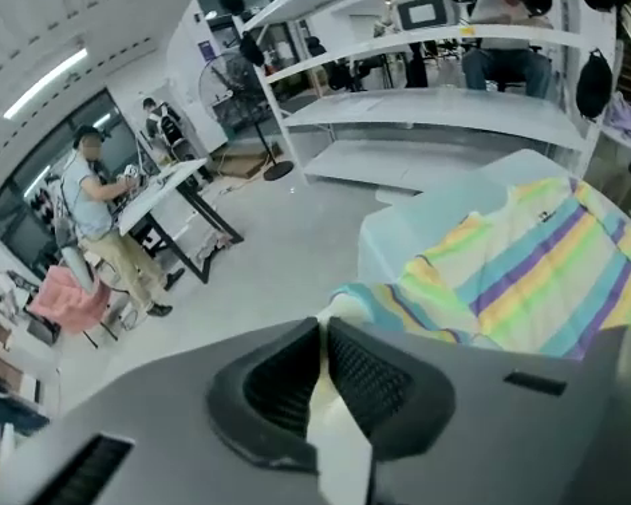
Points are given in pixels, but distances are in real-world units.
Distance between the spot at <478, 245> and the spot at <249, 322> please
1.21 metres
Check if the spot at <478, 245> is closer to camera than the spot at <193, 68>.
yes
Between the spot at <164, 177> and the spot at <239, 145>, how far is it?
2.42 metres
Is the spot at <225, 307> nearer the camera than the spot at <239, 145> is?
yes
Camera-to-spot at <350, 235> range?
1.34 metres
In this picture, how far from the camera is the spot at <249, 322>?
1.20 metres
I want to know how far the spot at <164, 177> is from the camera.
1.22 metres
